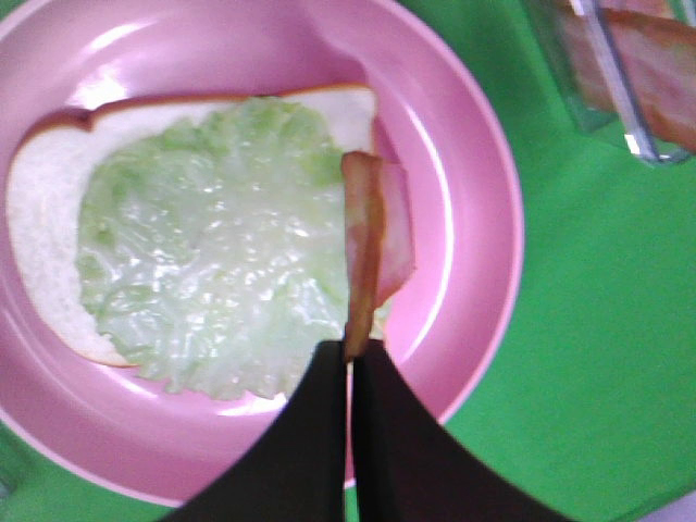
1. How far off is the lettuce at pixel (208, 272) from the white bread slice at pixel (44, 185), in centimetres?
About 6.1 cm apart.
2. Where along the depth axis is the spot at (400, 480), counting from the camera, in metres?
About 0.067 m from the camera.
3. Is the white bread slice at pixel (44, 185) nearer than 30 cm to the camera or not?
yep
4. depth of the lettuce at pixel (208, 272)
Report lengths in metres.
Roughly 0.195 m from the viewpoint.
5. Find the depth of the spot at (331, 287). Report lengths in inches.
That's 8.0 in.
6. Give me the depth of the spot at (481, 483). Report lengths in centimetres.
The depth is 6.7 cm.
